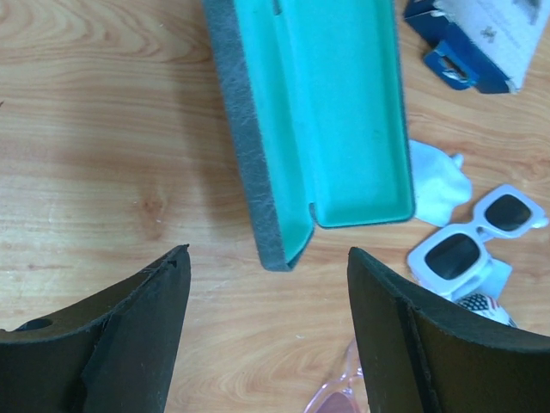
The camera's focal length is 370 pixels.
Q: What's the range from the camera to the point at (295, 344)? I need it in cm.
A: 28.3cm or so.
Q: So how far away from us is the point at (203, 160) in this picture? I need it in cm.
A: I'd estimate 22.8cm.
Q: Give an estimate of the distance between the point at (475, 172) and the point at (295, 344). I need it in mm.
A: roughly 228mm
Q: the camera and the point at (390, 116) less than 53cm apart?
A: yep
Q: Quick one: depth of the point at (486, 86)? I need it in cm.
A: 31.2cm, roughly.
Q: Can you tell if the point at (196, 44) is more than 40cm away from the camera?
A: nope
